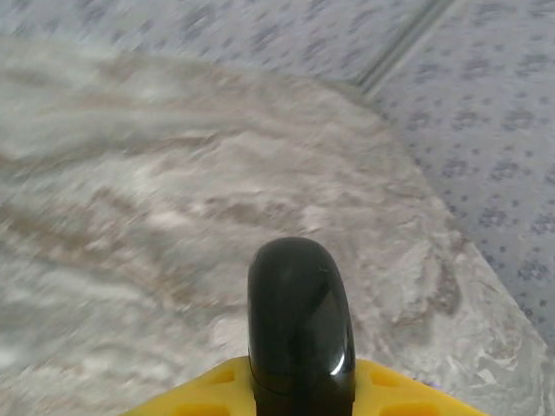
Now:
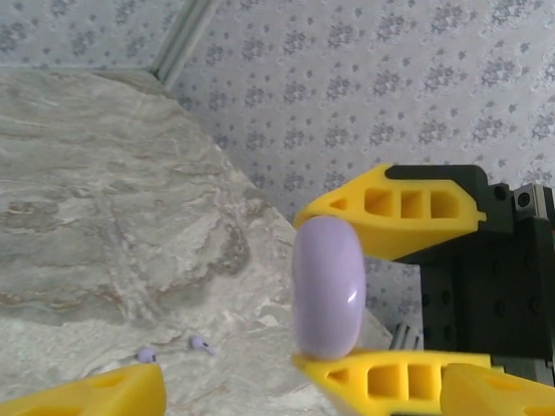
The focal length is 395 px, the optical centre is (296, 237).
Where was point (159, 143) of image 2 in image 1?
[371, 157]
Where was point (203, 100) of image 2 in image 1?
[401, 119]
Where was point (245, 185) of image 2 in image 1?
[445, 214]
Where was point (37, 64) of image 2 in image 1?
[272, 67]
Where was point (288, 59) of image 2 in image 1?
[518, 83]
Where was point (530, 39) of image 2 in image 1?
out of view
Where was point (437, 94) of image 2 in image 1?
out of view
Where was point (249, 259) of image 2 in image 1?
[460, 299]
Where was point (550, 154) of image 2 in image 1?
out of view
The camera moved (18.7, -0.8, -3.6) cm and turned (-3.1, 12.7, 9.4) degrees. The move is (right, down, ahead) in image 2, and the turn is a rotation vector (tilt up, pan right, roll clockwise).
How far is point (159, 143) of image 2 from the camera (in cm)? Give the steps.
Same point in image 1: (371, 157)
Lens distortion: small
With the camera's turn undone = (371, 157) rotated by (3.1, -12.7, -9.4) degrees = (268, 132)
Disparity in x = 268 - 159 = 109 px
Pixels from centre = 268 - 296 = -28 px
Depth = (focal length * move right - pixels from centre * move ahead) / disparity = (395 * 18.7 - (-28) * (-3.6)) / 109 = (7386.5 - 100.8) / 109 = 7285.7 / 109 = 66.8 cm
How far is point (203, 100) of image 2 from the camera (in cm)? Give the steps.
Same point in image 1: (401, 119)
Lens distortion: small
With the camera's turn undone = (401, 119) rotated by (3.1, -12.7, -9.4) degrees = (291, 91)
Disparity in x = 291 - 203 = 88 px
Pixels from centre = 291 - 296 = -5 px
Depth = (focal length * move right - pixels from centre * move ahead) / disparity = (395 * 18.7 - (-5) * (-3.6)) / 88 = (7386.5 - 18) / 88 = 7368.5 / 88 = 83.7 cm
